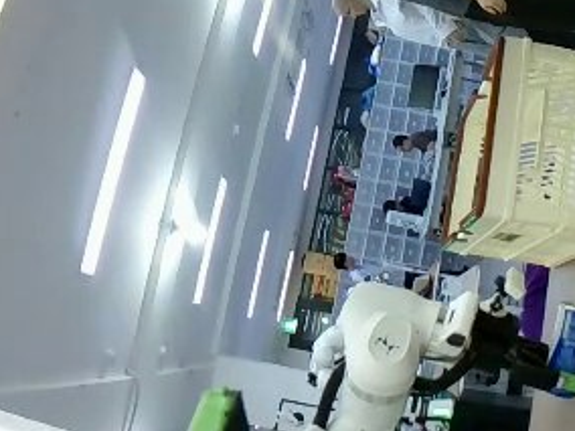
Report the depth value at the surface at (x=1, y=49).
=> 223 cm
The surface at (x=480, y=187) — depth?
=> 88 cm
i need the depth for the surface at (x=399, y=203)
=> 539 cm
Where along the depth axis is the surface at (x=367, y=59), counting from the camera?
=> 568 cm
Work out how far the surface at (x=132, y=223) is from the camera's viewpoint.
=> 355 cm
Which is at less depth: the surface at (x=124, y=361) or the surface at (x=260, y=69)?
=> The surface at (x=124, y=361)
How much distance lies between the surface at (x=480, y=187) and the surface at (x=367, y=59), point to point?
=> 497 cm
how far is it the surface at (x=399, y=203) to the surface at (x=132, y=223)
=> 243 cm
